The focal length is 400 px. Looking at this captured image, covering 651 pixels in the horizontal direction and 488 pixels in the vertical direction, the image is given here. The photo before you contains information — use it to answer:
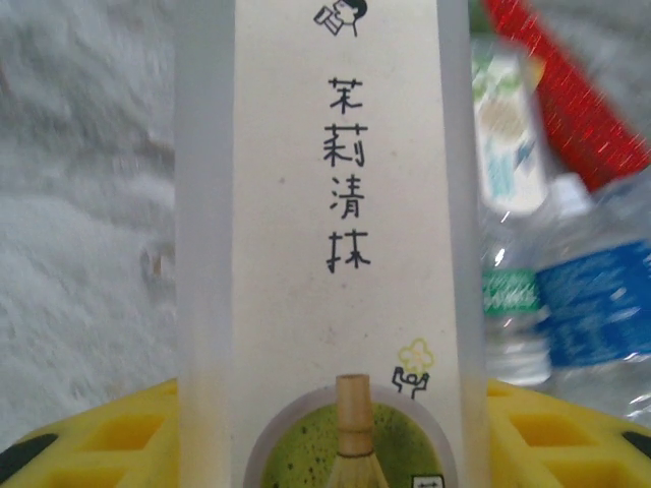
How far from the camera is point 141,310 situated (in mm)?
173

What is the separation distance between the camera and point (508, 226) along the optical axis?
0.170 metres

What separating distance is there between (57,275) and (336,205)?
6.43 inches

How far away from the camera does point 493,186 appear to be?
170 mm

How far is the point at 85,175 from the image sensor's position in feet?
0.613

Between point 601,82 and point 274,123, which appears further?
point 601,82

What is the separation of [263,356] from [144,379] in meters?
0.134

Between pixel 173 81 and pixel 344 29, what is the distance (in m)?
0.187

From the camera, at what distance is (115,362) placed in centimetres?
16.3

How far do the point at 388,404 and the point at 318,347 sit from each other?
0.012 meters

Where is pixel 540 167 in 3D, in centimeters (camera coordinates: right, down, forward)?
(9.5, -3.5, 18.0)

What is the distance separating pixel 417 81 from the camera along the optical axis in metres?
0.060

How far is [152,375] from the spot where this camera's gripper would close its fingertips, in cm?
10.6

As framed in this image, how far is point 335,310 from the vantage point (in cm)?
5.5

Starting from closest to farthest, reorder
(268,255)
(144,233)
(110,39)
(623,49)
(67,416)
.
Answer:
1. (268,255)
2. (67,416)
3. (144,233)
4. (110,39)
5. (623,49)

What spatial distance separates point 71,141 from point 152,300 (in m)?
0.089

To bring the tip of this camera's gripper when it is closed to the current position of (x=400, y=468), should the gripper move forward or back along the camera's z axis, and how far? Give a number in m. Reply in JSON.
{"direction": "back", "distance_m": 0.040}

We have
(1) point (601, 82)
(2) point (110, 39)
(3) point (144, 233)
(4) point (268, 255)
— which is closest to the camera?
(4) point (268, 255)

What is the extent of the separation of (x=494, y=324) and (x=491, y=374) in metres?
0.021

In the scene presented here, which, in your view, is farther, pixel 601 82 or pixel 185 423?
pixel 601 82

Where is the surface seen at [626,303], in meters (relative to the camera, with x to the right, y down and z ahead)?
(0.124, 0.025, 0.165)

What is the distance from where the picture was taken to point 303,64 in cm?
6.0

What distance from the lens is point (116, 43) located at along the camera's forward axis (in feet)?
0.707

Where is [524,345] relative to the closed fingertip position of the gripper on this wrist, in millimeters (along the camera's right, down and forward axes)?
(82, 8, 77)

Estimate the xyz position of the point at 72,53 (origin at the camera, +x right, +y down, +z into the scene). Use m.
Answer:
(-0.135, -0.100, 0.207)

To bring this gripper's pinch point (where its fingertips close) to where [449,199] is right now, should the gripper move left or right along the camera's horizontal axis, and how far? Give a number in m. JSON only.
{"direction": "right", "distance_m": 0.016}

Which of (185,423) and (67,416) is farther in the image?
(67,416)
